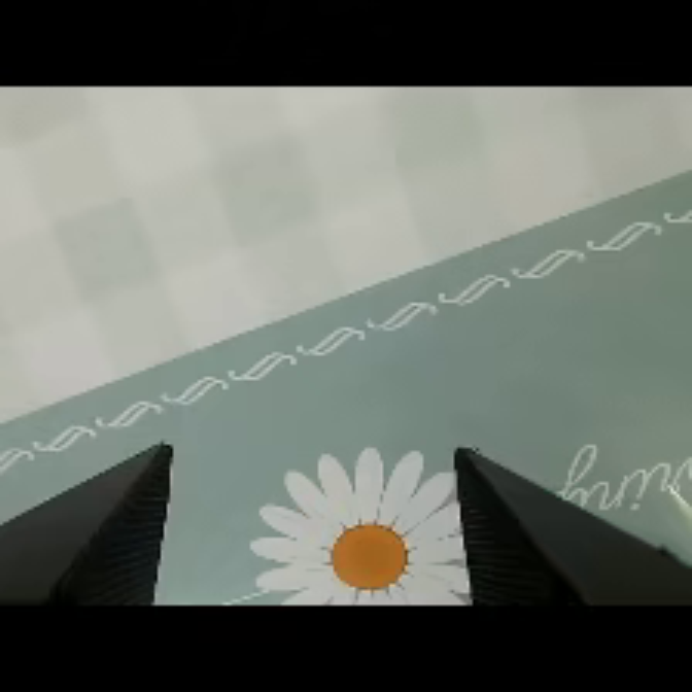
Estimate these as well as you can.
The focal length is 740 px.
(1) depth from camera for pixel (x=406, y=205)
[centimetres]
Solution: Depth: 33 cm.
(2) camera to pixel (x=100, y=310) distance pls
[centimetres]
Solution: That's 35 cm.
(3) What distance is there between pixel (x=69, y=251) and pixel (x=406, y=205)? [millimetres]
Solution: The distance is about 155 mm.
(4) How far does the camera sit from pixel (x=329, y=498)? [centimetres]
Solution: Approximately 37 cm.
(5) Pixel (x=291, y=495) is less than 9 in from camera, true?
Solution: No
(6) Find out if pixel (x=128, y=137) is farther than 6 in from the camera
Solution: Yes
